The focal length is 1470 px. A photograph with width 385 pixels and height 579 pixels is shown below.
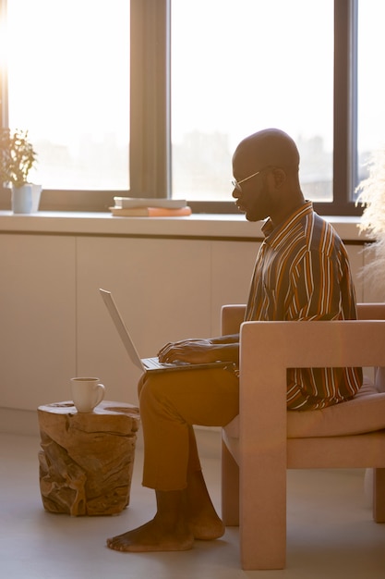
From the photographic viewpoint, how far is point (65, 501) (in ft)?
15.8

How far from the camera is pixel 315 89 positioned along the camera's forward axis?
625cm

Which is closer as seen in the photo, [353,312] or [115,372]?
[353,312]

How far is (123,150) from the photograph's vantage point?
6956mm

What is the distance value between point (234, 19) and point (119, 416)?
236 cm

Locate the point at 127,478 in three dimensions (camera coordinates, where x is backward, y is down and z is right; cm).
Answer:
(-488, 63, -21)

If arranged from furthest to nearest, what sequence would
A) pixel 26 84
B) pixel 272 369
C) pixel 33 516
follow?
pixel 26 84, pixel 33 516, pixel 272 369

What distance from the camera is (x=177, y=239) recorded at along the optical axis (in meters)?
5.98

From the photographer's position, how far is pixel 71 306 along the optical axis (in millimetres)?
6349

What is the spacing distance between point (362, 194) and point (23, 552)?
173cm

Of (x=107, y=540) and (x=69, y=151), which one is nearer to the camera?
(x=107, y=540)

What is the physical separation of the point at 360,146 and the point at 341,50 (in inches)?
16.0

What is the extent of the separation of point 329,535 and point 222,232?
5.33 feet

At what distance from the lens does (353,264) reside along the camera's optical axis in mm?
5448

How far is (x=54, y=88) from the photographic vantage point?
711 cm

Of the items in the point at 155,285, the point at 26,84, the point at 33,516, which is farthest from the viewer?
the point at 26,84

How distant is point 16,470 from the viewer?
224 inches

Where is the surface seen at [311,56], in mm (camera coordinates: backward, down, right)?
(-6230, -982, 504)

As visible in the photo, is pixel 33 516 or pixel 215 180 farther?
pixel 215 180

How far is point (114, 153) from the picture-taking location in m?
6.98

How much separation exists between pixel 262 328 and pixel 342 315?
0.28 meters

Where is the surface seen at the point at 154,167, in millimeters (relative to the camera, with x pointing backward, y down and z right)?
(-6859, -565, -176)

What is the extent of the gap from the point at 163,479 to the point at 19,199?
2.90 meters
